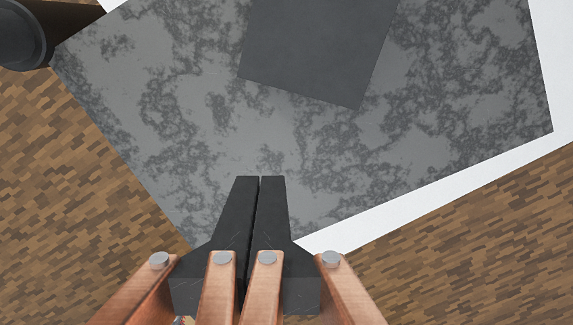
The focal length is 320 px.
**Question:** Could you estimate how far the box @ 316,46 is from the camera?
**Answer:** 0.38 m

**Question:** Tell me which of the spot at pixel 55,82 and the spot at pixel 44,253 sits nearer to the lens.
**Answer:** the spot at pixel 55,82

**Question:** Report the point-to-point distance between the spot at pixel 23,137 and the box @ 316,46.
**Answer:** 1.45 m

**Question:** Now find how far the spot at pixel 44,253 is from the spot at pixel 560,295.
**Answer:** 2.56 m

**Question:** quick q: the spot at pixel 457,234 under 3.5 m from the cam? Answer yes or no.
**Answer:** yes

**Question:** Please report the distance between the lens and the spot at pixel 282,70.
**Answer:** 0.40 m

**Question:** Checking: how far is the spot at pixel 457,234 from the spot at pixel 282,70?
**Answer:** 1.43 m

